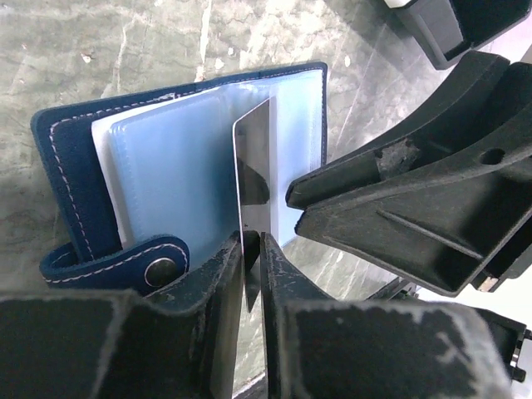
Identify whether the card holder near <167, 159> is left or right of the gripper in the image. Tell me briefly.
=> I'd say left.
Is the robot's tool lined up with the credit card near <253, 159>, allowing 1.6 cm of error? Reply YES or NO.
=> NO
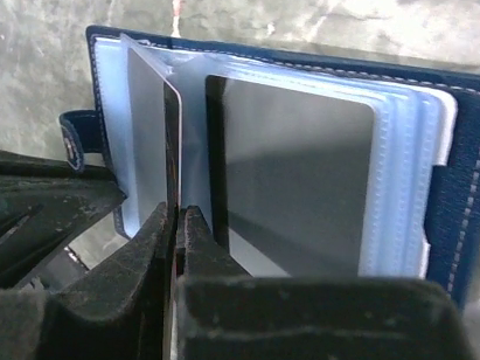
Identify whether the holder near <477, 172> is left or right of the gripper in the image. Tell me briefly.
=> I'd say right.
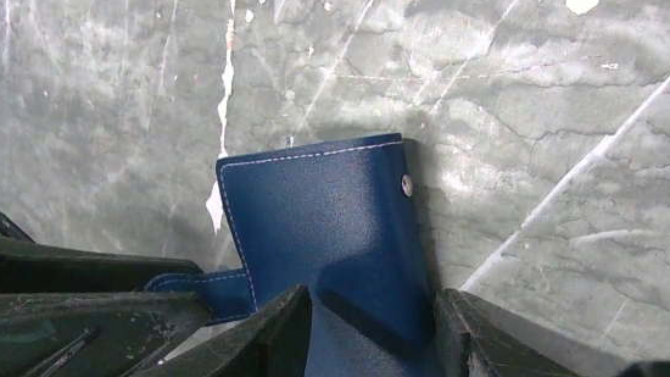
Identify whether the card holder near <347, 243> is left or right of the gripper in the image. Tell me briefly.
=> I'd say left.
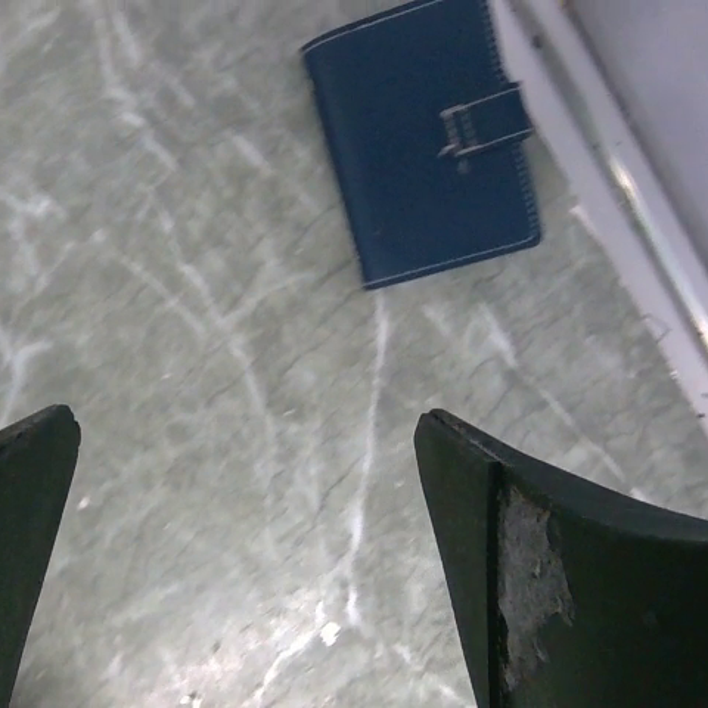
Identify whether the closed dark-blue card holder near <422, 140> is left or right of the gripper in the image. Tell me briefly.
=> I'd say right.
